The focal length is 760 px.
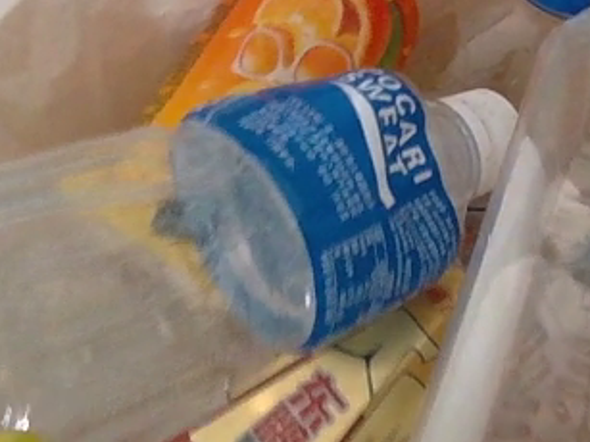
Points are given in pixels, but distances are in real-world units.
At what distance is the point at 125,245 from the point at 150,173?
0.056 feet

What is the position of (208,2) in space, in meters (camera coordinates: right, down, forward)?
(-0.029, -0.075, 0.261)

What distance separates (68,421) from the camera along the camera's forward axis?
15.3 cm

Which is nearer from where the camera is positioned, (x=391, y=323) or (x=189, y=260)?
(x=189, y=260)

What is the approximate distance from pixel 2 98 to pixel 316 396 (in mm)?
129

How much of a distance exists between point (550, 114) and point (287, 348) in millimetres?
78

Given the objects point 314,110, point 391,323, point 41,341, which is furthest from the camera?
point 391,323

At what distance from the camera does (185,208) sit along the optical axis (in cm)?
16.7

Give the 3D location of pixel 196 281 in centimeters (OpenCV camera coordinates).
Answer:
(-2.0, 1.3, 16.4)

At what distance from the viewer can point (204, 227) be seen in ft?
0.543

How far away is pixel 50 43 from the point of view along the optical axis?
23.9 cm

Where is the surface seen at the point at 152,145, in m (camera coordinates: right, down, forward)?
(-0.031, -0.017, 0.173)

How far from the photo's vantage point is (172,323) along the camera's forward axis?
163mm

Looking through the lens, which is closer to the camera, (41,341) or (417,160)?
(41,341)

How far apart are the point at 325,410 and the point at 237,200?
0.079 metres

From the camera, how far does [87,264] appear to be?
159 mm

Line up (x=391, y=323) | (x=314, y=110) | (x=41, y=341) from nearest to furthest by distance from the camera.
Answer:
1. (x=41, y=341)
2. (x=314, y=110)
3. (x=391, y=323)

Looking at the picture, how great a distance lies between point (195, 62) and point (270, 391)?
0.337ft

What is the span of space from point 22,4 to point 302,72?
8.5cm

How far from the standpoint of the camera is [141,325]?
0.160 m

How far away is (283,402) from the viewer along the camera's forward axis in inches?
8.59

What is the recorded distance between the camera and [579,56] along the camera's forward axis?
0.161 m
